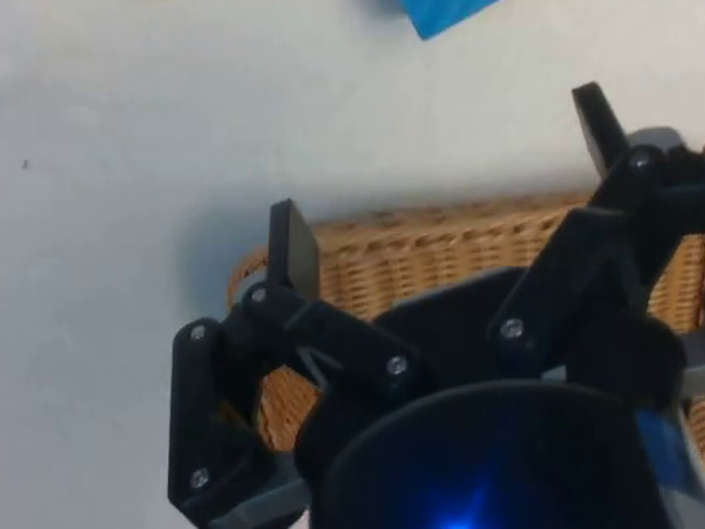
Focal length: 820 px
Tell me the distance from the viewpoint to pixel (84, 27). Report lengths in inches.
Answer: It's about 15.9 inches away.
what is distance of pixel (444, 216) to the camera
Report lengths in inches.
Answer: Maybe 16.9 inches.
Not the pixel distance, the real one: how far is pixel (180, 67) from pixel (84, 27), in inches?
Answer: They're about 1.9 inches apart.
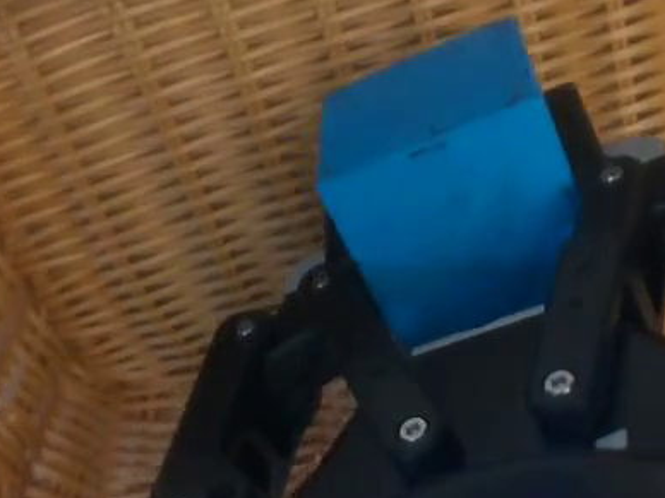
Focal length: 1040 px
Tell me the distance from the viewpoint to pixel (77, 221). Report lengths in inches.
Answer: It's about 12.1 inches away.
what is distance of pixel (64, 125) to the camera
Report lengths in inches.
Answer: Maybe 11.6 inches.
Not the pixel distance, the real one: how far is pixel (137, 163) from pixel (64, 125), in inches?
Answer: They're about 0.9 inches apart.
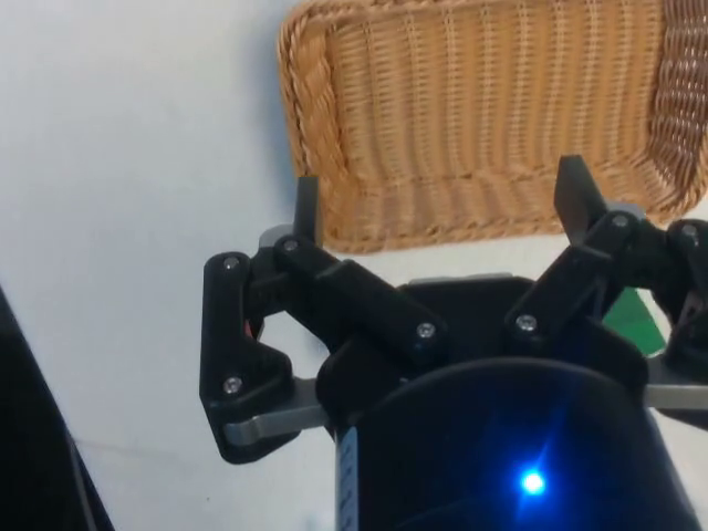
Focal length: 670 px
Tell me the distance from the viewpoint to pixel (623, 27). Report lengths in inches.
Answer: It's about 18.7 inches away.
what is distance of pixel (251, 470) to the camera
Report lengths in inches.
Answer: Maybe 30.3 inches.
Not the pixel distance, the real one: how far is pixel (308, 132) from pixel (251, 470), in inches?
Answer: They're about 17.9 inches apart.
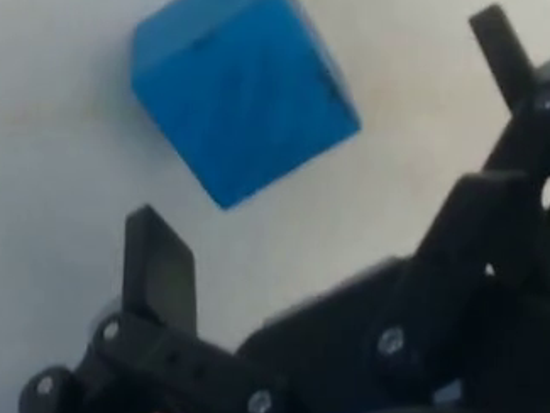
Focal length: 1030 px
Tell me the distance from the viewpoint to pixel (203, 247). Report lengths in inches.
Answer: It's about 14.4 inches away.
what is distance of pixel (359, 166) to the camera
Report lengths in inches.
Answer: Maybe 14.0 inches.
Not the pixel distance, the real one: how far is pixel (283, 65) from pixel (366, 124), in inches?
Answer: They're about 2.9 inches apart.
